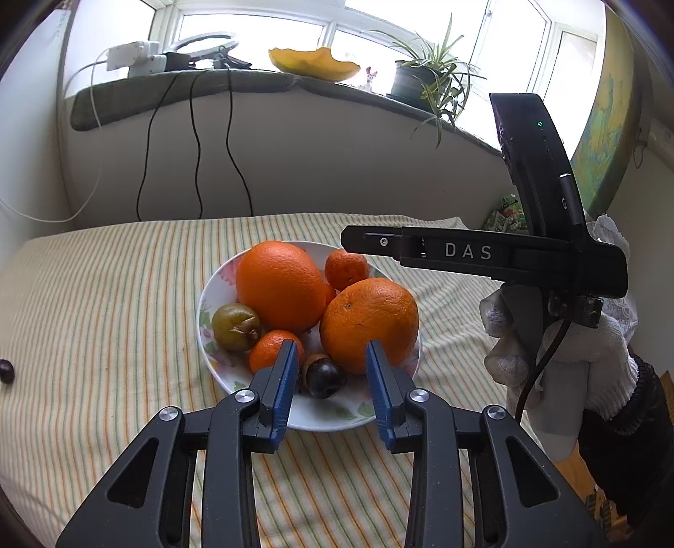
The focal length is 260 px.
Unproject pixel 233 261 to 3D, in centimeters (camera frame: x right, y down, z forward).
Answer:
(-8.7, -1.6, 21.6)

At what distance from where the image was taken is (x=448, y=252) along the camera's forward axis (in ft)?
0.337

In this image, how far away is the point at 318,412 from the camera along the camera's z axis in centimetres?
14.8

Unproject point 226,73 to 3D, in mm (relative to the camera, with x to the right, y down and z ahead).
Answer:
(-173, -337, 296)

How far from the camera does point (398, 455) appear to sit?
15.3 cm

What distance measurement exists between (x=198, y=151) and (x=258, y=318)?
35.7 centimetres

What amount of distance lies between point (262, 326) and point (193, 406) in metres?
0.078

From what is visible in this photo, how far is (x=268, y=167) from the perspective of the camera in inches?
17.50

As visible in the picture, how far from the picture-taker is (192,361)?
6.78 inches

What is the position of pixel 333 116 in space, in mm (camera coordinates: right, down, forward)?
(2, -301, 412)

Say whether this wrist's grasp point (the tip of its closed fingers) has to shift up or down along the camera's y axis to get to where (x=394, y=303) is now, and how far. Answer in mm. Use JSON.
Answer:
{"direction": "up", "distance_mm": 20}

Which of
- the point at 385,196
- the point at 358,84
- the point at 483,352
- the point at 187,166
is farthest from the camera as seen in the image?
the point at 358,84

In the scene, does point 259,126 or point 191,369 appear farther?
point 259,126

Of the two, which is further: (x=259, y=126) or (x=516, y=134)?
(x=259, y=126)

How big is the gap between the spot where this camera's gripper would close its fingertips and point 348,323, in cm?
3.7

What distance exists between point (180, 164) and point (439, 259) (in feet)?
1.445

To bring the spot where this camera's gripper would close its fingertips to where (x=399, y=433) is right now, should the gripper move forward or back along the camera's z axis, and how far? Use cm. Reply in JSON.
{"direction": "back", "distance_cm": 6.7}

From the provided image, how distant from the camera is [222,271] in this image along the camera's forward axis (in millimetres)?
204

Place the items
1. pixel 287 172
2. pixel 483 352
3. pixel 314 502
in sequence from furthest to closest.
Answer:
pixel 287 172, pixel 483 352, pixel 314 502

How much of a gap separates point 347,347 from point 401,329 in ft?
0.119

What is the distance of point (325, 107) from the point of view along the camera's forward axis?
394mm

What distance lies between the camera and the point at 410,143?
500 millimetres

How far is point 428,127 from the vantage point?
0.482m

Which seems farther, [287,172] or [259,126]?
[287,172]

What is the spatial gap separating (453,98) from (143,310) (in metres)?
0.506

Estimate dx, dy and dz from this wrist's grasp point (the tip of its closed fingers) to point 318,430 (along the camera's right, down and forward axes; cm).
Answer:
(-0.8, 5.2, 0.2)

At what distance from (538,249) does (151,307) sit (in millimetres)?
273
